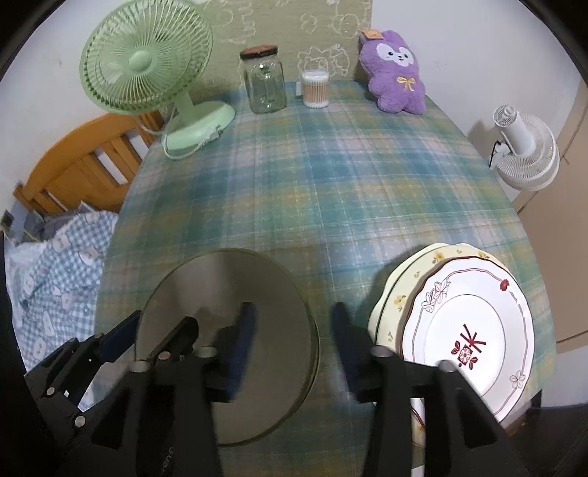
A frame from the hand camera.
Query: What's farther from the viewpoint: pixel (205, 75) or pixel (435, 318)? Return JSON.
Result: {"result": "pixel (205, 75)"}
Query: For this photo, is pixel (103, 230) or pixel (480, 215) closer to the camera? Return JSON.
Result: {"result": "pixel (480, 215)"}
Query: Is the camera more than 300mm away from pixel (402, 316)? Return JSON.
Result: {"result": false}
